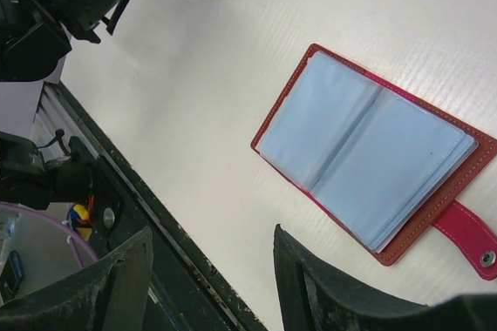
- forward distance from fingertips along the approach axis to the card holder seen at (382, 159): 9 centimetres.
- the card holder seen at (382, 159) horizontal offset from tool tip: 11 centimetres right.
